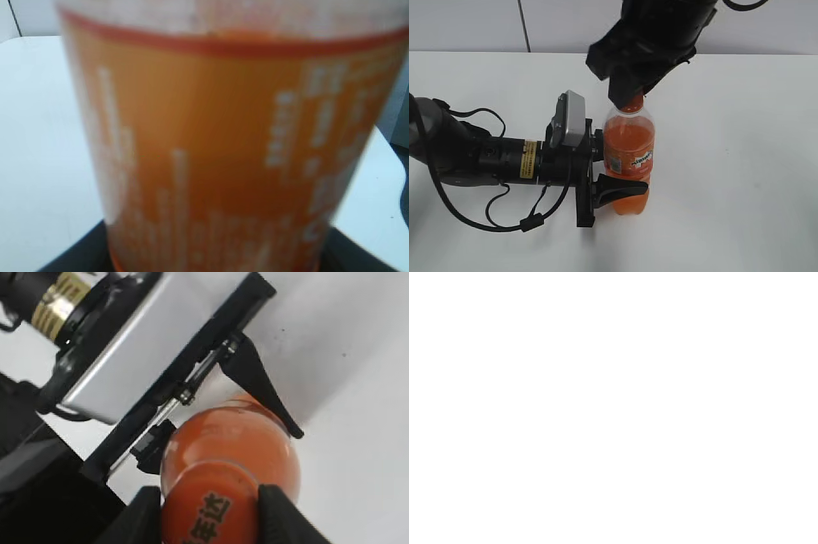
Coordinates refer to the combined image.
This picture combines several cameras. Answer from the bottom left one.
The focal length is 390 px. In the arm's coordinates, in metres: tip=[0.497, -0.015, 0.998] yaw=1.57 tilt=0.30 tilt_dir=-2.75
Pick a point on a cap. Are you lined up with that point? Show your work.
Cap: at (206, 529)
Going straight down, the gripper lands at: (211, 515)
Offset right in the image ≈ 0.000 m
Offset up in the image ≈ -0.001 m
Image right, in the arm's axes = (cos(yaw), sin(yaw)) = (cos(1.57), sin(1.57)) = (0.001, 1.000)
Image up, in the arm's axes = (-sin(yaw), cos(yaw)) = (-1.000, 0.001)
Move = offset right * image right + offset up * image up = 0.000 * (0.001, 1.000) + (-0.001) * (-1.000, 0.001) = (0.001, 0.000) m
Target = tip + move = (0.497, -0.015) + (0.001, 0.000) = (0.498, -0.015) m
Distance to move = sqrt(0.001^2 + 0.000^2) = 0.001 m
Lined up (within 0.02 m)? 0.001 < 0.02, so yes
